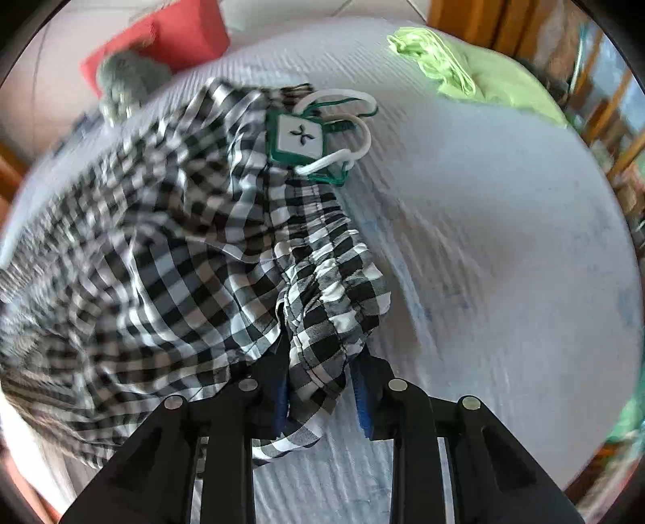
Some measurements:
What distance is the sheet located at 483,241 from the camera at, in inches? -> 5.5
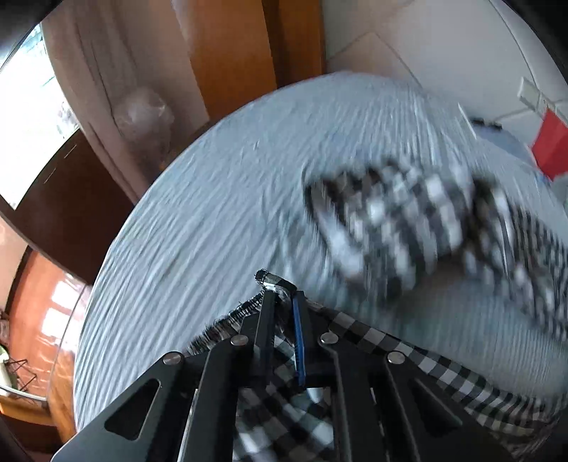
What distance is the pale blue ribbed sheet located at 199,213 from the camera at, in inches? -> 7.7
